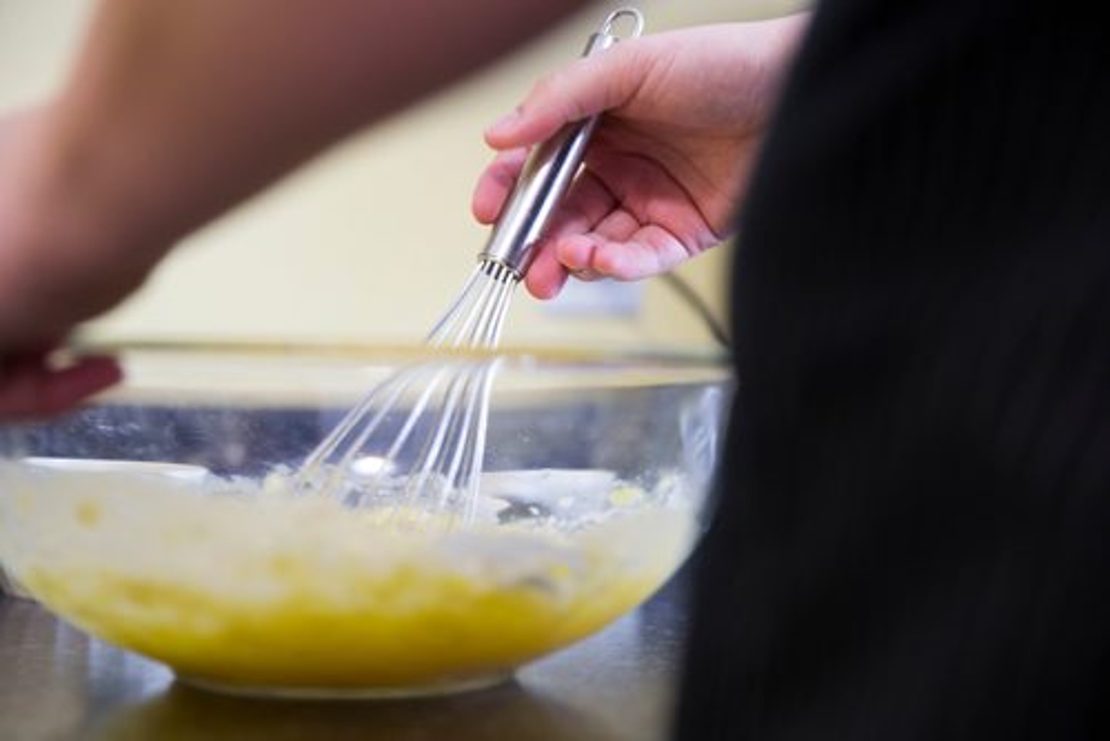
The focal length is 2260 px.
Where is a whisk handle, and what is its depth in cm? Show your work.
Position in the image: (549, 171)
Opposite edges: (502, 265), (629, 9)
Apparent span = √((629 - 502)² + (265 - 9)²) = 286 px
Actual span ≈ 11.9 cm
Distance from the camera = focal length · actual span / apparent span = 2260 · 11.9 / 286 = 94.0 cm
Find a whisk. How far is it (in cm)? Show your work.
Position in the image: (451, 396)
Opposite edges: (380, 506), (633, 9)
Apparent span = √((633 - 380)² + (506 - 9)²) = 558 px
Actual span ≈ 21.3 cm
Distance from the camera = focal length · actual span / apparent span = 2260 · 21.3 / 558 = 86.3 cm
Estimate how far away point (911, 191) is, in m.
0.59
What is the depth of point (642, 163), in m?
1.08
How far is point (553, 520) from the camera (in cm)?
84.7
